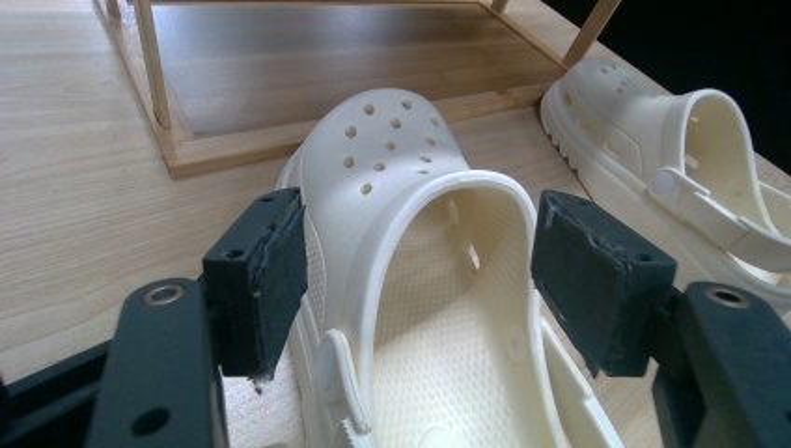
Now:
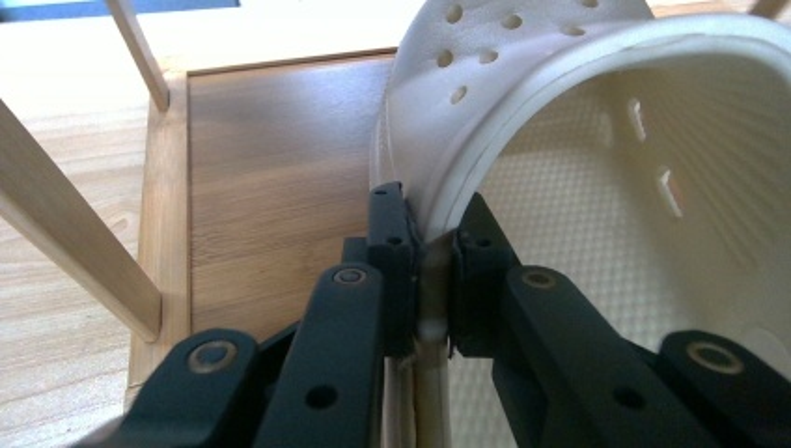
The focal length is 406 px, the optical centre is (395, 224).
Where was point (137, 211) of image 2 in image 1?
[117, 76]
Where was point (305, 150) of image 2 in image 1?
[230, 50]
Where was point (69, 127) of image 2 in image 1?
[32, 23]
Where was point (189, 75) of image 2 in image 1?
[123, 0]
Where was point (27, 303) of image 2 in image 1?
[57, 118]
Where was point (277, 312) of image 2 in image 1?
[237, 123]
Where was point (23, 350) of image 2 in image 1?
[69, 139]
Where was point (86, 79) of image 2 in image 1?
out of view
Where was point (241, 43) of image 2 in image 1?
out of view
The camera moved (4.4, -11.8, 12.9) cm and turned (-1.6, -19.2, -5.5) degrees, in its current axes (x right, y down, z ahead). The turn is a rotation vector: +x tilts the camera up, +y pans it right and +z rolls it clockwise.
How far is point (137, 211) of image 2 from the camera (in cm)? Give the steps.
Match in image 1: (117, 76)
Lens distortion: small
With the camera's turn undone = (117, 76) rotated by (1.6, 19.2, 5.5) degrees = (296, 68)
Disparity in x = 296 - 137 = 159 px
Pixels from centre = 296 - 395 = -99 px
Depth = (focal length × move right - pixels from centre × move ahead) / disparity = (406 × 4.4 - (-99) × 12.9) / 159 = (1786.4 - (-1277.1)) / 159 = 3063.5 / 159 = 19.3 cm
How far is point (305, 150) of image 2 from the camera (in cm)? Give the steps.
Match in image 1: (230, 50)
Lens distortion: small
With the camera's turn undone = (230, 50) rotated by (1.6, 19.2, 5.5) degrees = (390, 41)
Disparity in y = 41 - 150 = -109 px
Pixels from centre = 41 - 224 = -183 px
Depth = (focal length × move down - pixels from centre × move ahead) / disparity = (406 × (-11.8) - (-183) × 12.9) / (-109) = (-4790.8 - (-2360.7)) / (-109) = -2430.1 / (-109) = 22.3 cm
